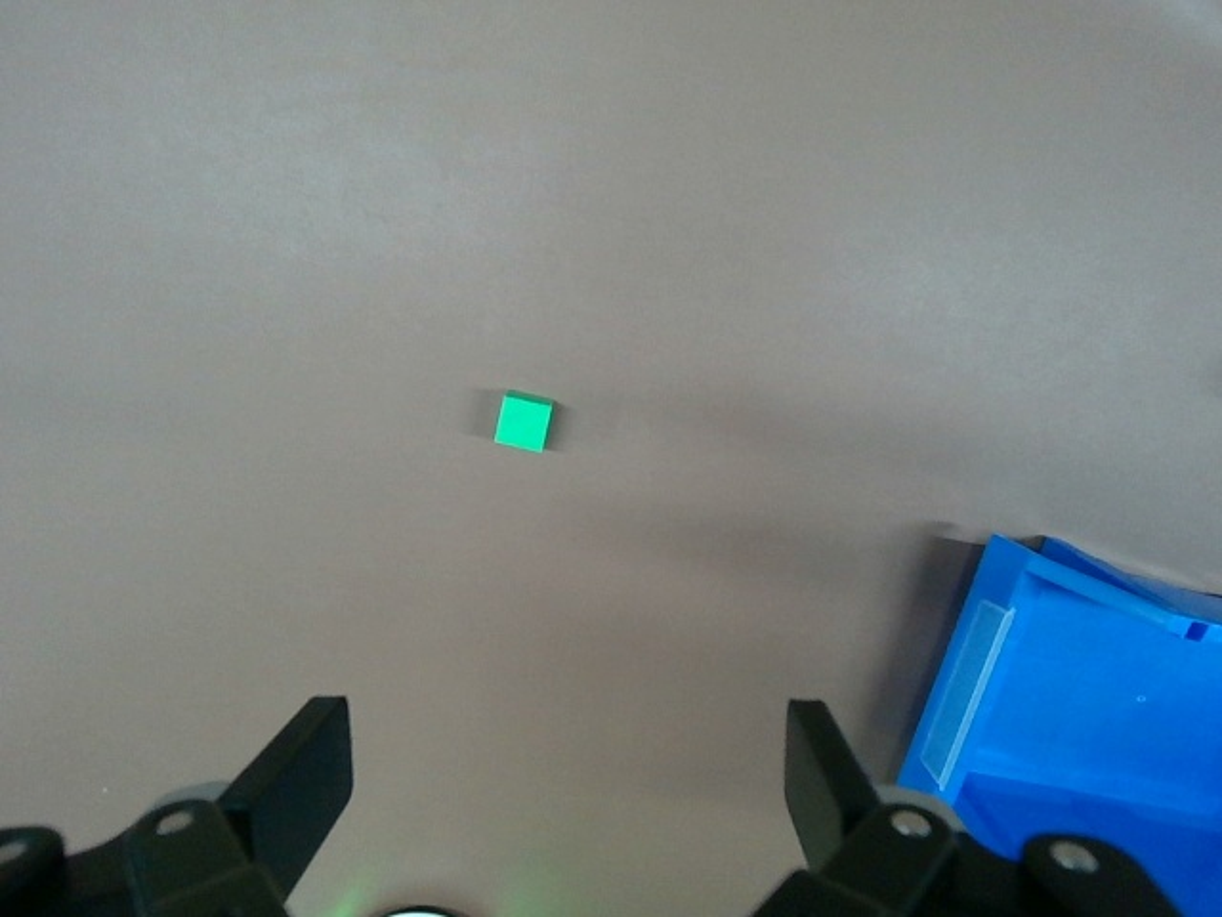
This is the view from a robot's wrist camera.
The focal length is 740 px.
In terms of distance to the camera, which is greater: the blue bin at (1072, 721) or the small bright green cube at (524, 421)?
The blue bin
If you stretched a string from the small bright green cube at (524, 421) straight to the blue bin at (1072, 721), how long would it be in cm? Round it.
54 cm
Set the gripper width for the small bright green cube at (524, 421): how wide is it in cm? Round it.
4 cm
